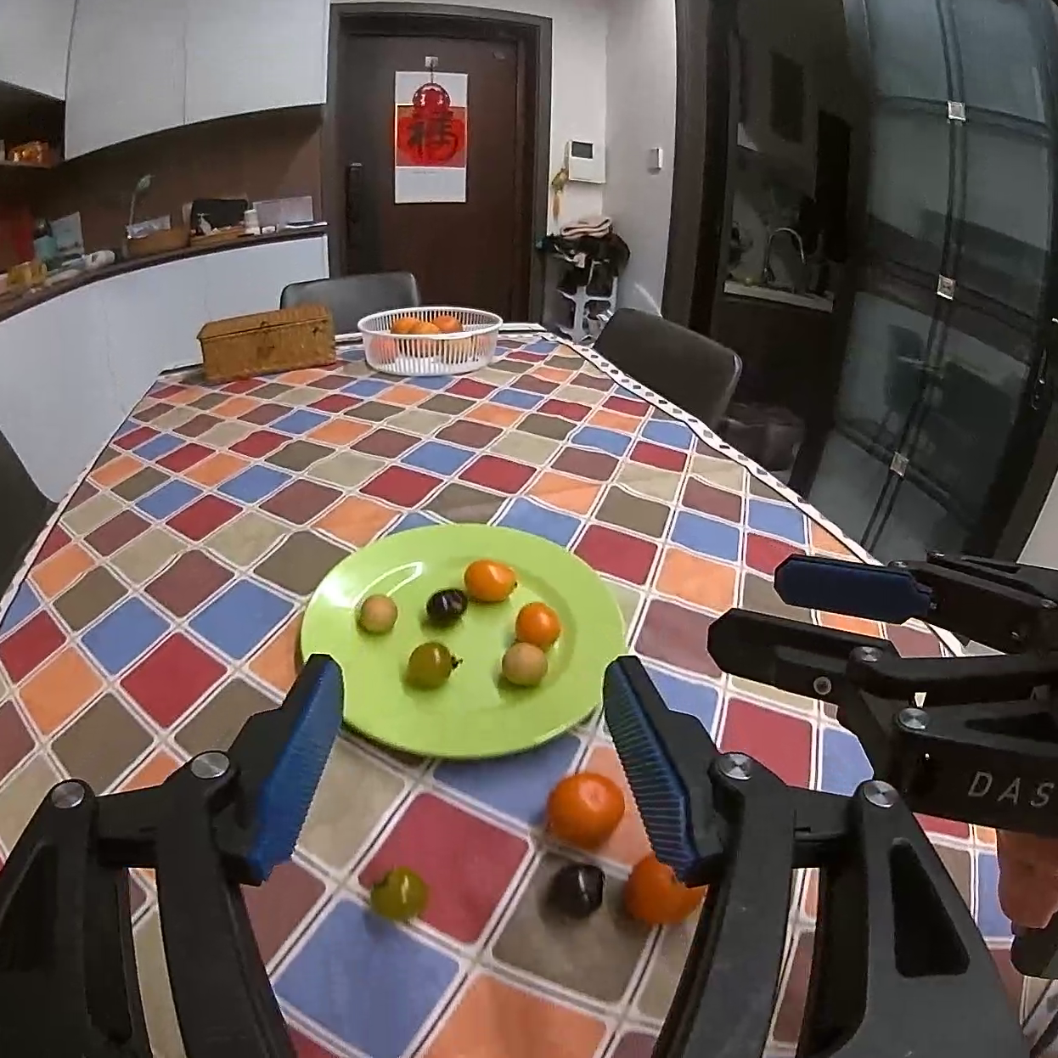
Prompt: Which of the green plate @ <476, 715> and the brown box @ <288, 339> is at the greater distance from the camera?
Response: brown box

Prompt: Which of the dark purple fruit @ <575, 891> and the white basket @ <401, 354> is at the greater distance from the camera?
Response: white basket

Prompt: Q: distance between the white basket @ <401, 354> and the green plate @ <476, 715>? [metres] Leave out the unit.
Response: 0.683

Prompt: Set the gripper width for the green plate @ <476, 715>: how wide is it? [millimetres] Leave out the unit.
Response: 215

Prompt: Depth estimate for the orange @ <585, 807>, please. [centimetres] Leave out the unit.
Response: 22.5

